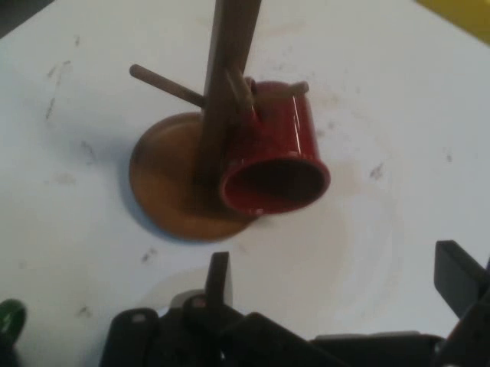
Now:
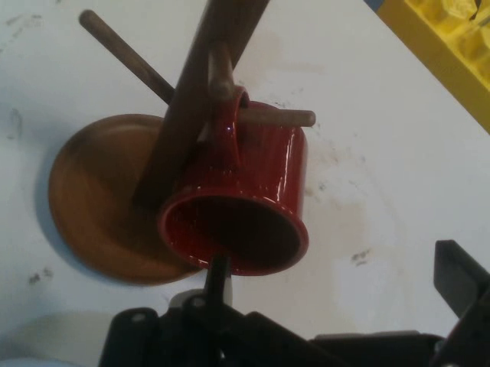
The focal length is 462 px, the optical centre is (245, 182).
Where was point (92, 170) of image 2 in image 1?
[155, 169]
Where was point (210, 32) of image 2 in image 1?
[223, 58]
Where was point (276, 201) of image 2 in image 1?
[298, 152]
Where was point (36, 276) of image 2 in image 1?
[146, 255]
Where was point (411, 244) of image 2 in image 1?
[415, 148]
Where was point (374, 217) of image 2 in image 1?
[379, 136]
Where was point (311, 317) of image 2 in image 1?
[350, 228]
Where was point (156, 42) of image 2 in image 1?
[163, 50]
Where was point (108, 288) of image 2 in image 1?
[197, 249]
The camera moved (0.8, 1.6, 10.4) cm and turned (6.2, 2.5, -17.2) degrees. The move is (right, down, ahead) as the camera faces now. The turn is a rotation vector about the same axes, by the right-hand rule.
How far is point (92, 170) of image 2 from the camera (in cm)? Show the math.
Match in image 1: (155, 169)
Lens distortion: small
Corrected for the turn = (155, 169) rotated by (-6.2, -2.5, 17.2) degrees = (135, 189)
Disparity in x = 135 - 92 = 43 px
Pixels from centre = 135 - 245 = -110 px
Depth = (focal length × move right - pixels from centre × move ahead) / disparity = (462 × 0.8 - (-110) × 10.4) / 43 = (369.6 - (-1144)) / 43 = 1513.6 / 43 = 35.2 cm
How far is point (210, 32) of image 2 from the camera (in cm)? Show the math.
Match in image 1: (223, 58)
Lens distortion: small
Corrected for the turn = (223, 58) rotated by (-6.2, -2.5, 17.2) degrees = (233, 106)
Disparity in y = 106 - 32 = 74 px
Pixels from centre = 106 - 182 = -76 px
Depth = (focal length × move down - pixels from centre × move ahead) / disparity = (462 × 1.6 - (-76) × 10.4) / 74 = (739.2 - (-790.4)) / 74 = 1529.6 / 74 = 20.7 cm
